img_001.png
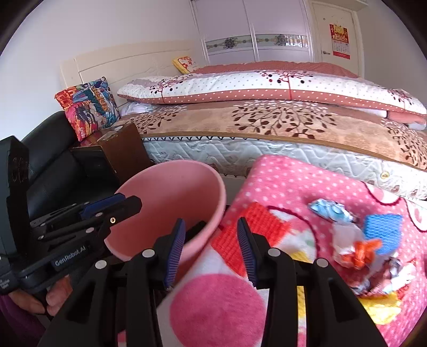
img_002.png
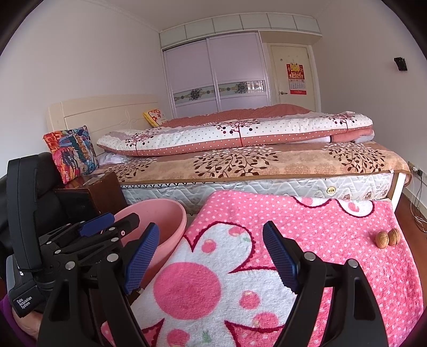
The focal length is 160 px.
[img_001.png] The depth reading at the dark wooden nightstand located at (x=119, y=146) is 0.538 meters.
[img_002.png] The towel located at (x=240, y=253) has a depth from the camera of 0.277 meters.
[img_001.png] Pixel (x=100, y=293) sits 0.045 meters from the camera.
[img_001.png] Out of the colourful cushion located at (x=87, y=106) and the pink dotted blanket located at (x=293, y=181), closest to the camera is the pink dotted blanket.
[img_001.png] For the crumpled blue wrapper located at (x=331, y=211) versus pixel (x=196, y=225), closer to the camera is the crumpled blue wrapper located at (x=331, y=211).
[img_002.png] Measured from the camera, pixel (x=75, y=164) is 0.777 meters away.
